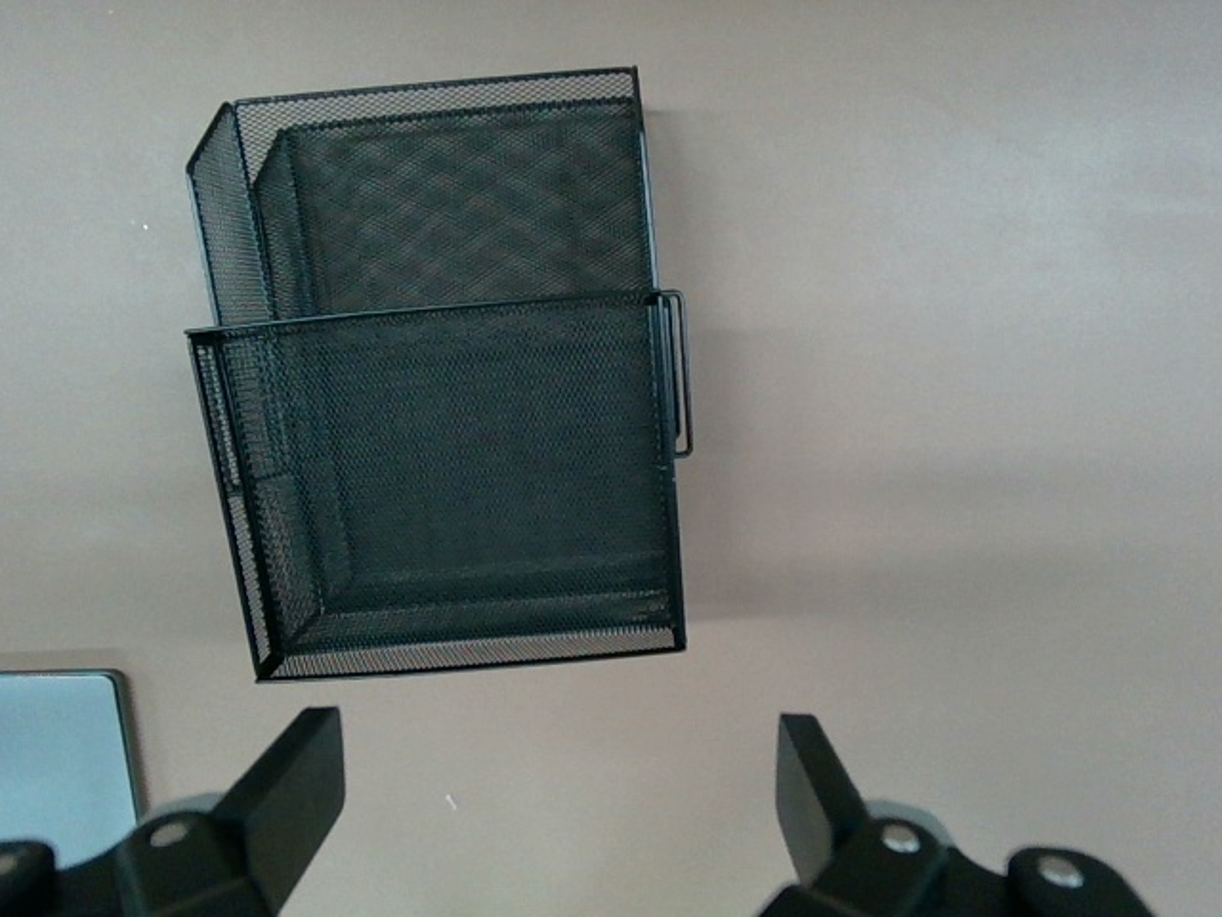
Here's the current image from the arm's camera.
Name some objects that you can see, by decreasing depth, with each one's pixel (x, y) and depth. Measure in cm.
1. light blue tablet: [69, 782], 59.8 cm
2. black mesh metal basket: [442, 377], 53.3 cm

